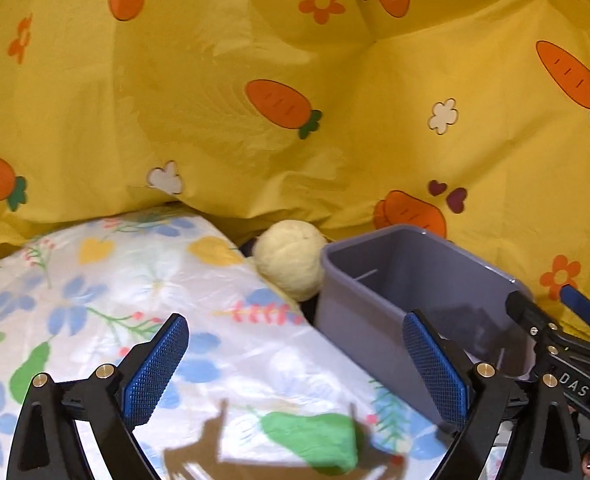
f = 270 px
So how far away from us is the spot at pixel <79, 306> in this picture? 236 mm.
Need to know if the flowered sheet located at <79, 296> is further from the camera than the spot at pixel <194, 213>. No.
is the spot at pixel <405, 30> behind the spot at pixel <107, 281> depth-wise Yes.
Which one is more in the foreground, the spot at pixel <353, 205> or the spot at pixel <147, 87>? The spot at pixel <147, 87>.
What's the z-distance of the spot at pixel <302, 223> from the camera? 460 mm.
